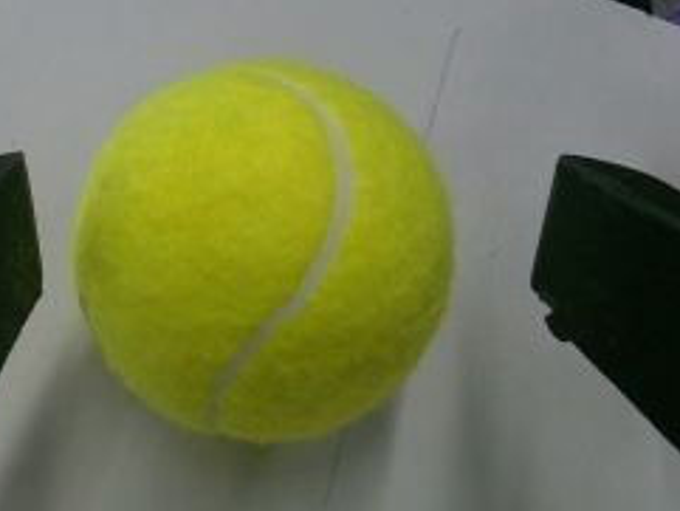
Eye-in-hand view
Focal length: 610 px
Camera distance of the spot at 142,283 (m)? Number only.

0.081

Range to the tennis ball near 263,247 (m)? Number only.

0.080

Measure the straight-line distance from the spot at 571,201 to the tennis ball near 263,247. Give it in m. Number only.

0.041

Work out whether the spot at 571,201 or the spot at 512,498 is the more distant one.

spot at 512,498

